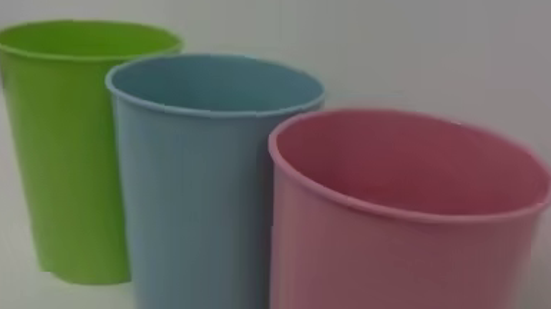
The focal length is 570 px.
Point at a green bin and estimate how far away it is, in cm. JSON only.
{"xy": [56, 97], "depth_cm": 45.4}
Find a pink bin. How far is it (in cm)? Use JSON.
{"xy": [392, 272], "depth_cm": 27.6}
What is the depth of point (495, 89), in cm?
44.7
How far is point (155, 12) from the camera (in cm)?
67.7
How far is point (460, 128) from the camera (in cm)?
38.2
